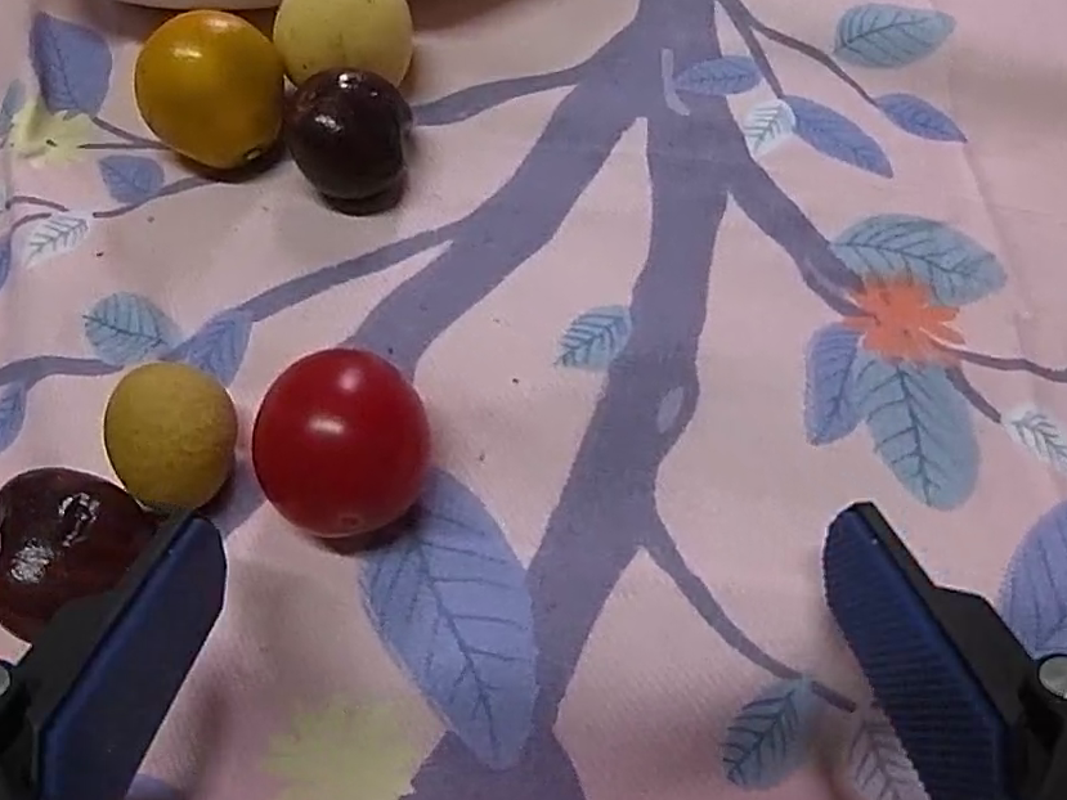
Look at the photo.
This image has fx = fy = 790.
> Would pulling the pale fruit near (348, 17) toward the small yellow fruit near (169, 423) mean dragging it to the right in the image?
No
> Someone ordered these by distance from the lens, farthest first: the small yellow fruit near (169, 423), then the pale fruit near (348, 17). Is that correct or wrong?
Wrong
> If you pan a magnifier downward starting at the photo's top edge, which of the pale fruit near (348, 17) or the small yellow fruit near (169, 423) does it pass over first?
The pale fruit
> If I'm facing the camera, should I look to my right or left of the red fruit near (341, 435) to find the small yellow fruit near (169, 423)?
Right
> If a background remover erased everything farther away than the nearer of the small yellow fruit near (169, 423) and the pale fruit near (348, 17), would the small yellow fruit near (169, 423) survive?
Yes
